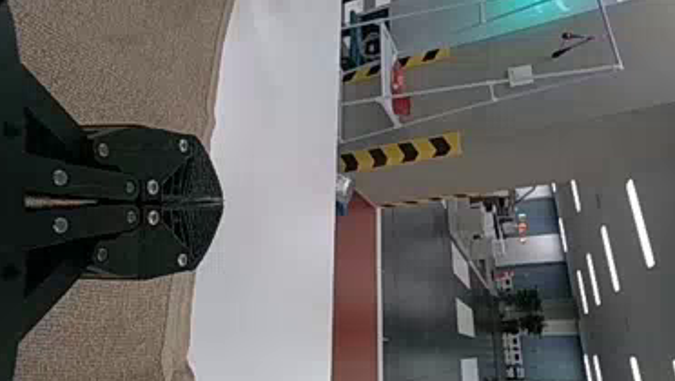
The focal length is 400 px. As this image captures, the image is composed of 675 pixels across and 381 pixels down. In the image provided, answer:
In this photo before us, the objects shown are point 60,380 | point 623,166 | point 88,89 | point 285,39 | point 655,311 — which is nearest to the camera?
point 60,380

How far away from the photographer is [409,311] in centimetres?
378.2

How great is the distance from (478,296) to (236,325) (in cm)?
1018.4

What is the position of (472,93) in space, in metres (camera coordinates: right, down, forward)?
(0.782, -0.560, 2.250)

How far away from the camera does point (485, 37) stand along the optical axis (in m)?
2.377

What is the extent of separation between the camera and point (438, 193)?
283.0 centimetres

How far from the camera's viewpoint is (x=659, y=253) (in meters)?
4.915

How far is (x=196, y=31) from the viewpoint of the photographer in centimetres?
31.8

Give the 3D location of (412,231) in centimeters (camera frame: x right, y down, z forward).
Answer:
(83.7, 45.2, 432.5)

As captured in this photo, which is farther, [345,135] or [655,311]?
[655,311]

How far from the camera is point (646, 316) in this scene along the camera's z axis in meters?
5.782

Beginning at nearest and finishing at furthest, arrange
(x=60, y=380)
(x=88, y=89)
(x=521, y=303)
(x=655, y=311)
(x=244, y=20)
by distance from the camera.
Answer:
(x=60, y=380), (x=88, y=89), (x=244, y=20), (x=655, y=311), (x=521, y=303)

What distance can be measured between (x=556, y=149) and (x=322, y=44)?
2086 millimetres

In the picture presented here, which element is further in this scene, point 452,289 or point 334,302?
point 452,289

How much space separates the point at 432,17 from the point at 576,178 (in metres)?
1.426

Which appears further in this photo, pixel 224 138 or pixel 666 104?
pixel 666 104

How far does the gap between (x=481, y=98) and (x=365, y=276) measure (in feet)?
4.749

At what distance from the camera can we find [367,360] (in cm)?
264.7

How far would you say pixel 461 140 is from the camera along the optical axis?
220.6 cm

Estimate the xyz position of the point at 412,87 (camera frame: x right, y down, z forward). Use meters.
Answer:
(0.475, -0.643, 2.469)

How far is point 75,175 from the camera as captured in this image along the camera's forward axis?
0.135m

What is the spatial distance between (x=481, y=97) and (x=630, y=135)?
80.7 cm

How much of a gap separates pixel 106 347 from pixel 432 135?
2211 mm
